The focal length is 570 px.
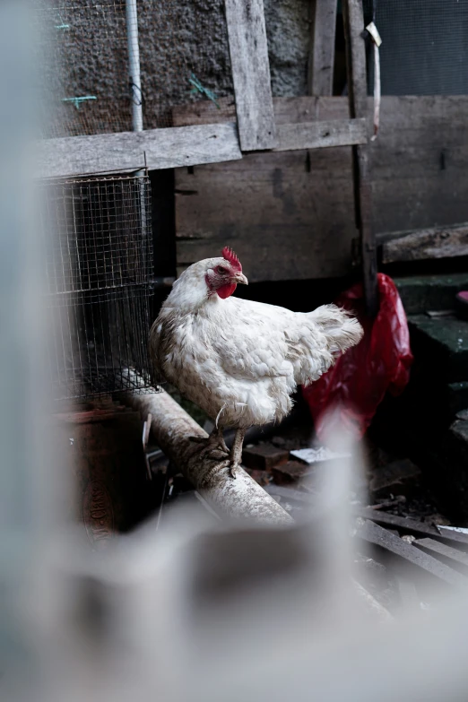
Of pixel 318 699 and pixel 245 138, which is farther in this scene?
pixel 245 138

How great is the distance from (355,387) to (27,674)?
290 cm

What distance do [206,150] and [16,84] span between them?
2.19m

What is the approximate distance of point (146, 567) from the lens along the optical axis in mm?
432

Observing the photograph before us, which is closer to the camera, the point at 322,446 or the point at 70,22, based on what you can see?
the point at 70,22

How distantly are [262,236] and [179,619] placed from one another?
3.13 meters

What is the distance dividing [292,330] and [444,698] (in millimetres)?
1915

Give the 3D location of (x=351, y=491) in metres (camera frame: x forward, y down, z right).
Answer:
(2.88, 0.70, 0.59)

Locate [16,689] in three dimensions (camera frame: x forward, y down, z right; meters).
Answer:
(0.38, 0.22, -0.14)

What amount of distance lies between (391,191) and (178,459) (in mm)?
2243

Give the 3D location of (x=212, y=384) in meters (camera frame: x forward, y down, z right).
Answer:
(2.01, 0.12, -0.08)

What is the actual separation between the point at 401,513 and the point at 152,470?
1290mm

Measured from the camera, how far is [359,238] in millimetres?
3139

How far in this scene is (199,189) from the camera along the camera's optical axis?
331 centimetres

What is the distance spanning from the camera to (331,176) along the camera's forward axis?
345 centimetres

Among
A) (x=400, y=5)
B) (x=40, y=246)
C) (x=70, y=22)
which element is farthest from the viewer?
(x=400, y=5)

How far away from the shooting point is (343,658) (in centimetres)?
38

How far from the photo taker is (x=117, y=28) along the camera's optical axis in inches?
110

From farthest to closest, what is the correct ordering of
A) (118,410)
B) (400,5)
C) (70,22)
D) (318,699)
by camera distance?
(400,5)
(118,410)
(70,22)
(318,699)

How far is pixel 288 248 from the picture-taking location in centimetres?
344

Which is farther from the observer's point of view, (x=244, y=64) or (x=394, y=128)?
(x=394, y=128)

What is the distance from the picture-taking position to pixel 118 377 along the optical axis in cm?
271

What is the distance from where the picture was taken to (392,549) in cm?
221
